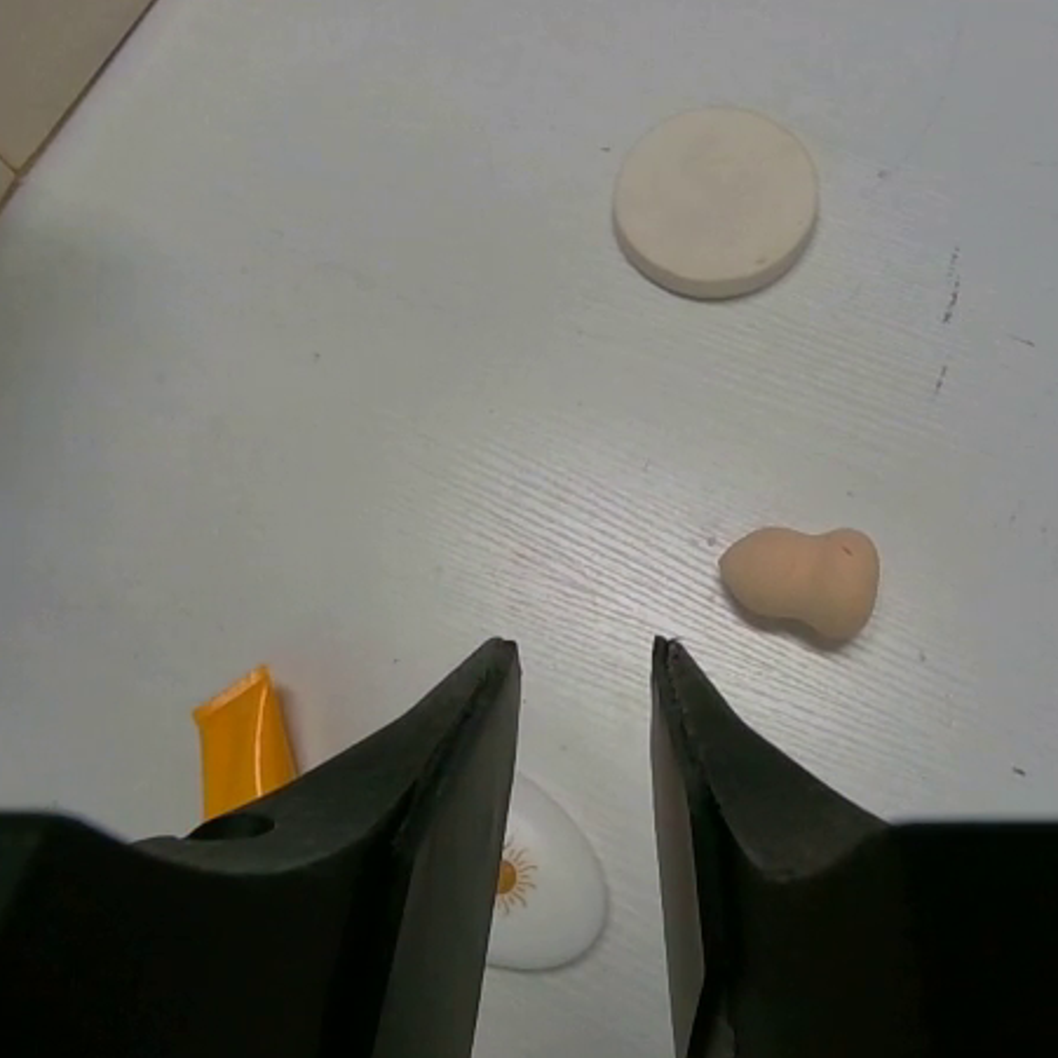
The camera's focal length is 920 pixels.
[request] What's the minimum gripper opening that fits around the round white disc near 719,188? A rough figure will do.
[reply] 85 mm
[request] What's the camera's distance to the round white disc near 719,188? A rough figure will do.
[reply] 391 mm
